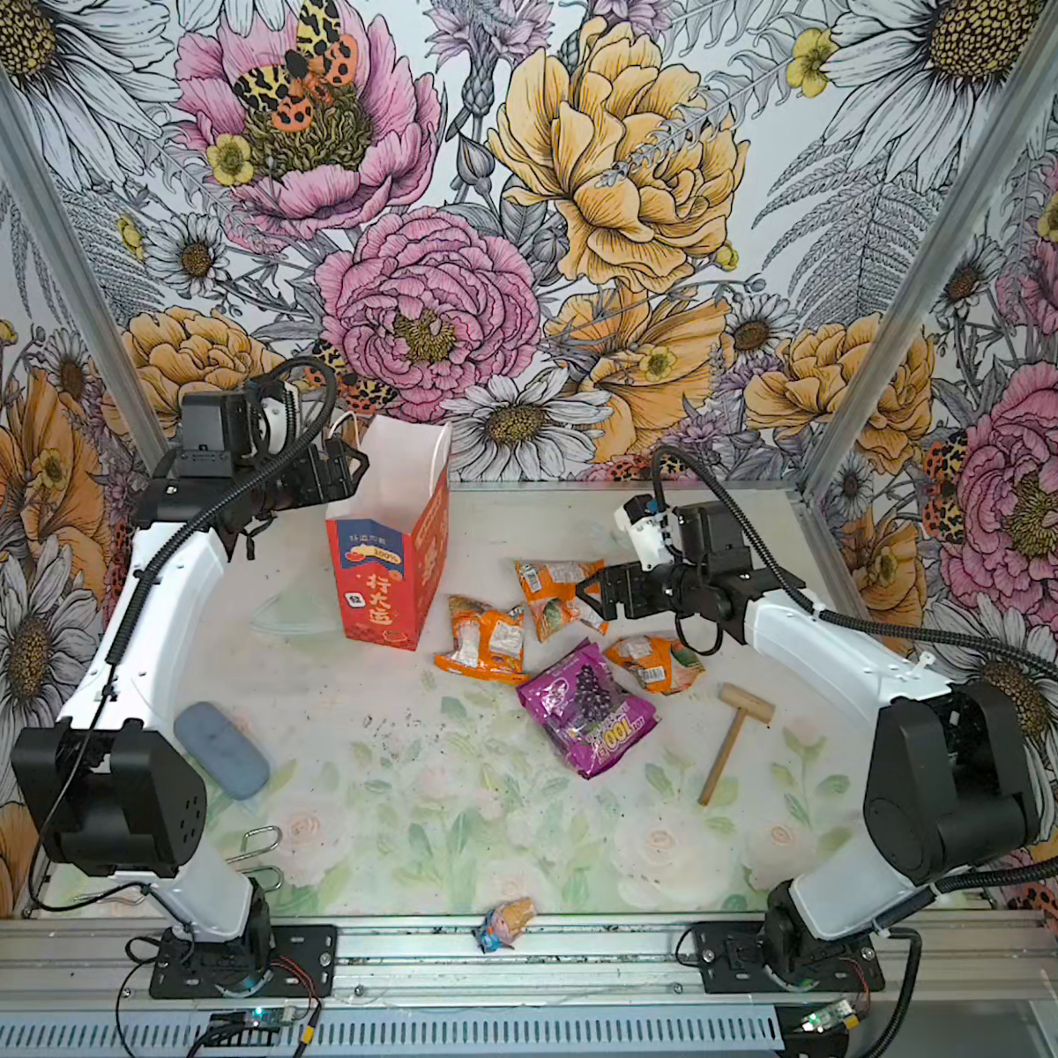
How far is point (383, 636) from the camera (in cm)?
99.2
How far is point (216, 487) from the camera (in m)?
0.58
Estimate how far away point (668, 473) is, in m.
1.27
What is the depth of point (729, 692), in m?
0.96
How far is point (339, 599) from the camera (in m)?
0.95
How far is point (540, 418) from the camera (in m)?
1.17
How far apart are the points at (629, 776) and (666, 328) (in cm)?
66.5
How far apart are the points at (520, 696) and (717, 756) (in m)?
0.28
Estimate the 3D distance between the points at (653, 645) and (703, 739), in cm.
14.8
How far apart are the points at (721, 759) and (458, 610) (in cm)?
41.9
